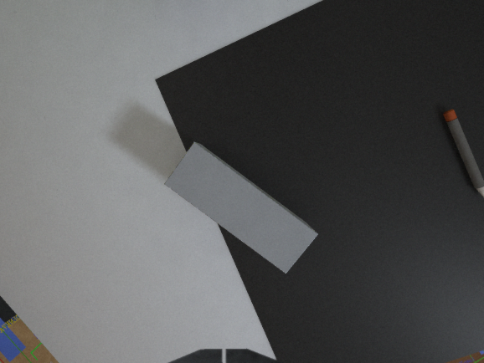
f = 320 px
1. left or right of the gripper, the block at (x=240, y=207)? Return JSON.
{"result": "right"}
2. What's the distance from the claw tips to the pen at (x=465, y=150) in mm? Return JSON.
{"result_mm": 378}
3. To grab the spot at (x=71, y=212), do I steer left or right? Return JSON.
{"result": "left"}
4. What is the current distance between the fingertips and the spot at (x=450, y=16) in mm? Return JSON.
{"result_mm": 417}
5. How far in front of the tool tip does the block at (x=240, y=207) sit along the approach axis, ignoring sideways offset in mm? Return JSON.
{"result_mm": 227}
